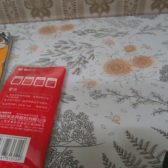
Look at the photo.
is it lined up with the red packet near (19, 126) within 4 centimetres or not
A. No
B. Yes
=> A. No
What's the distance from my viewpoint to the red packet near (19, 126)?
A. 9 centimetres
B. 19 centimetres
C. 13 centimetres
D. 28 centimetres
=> B. 19 centimetres
